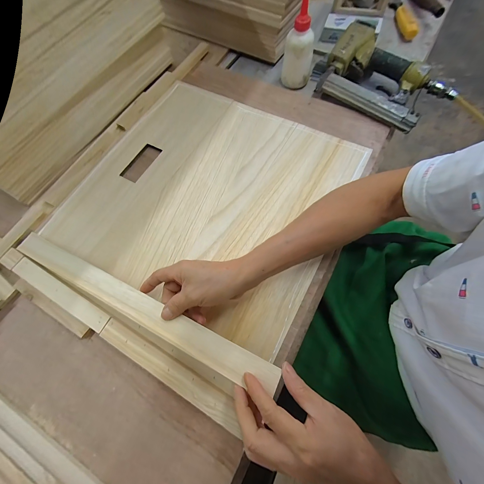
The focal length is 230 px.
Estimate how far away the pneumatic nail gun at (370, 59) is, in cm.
46.7
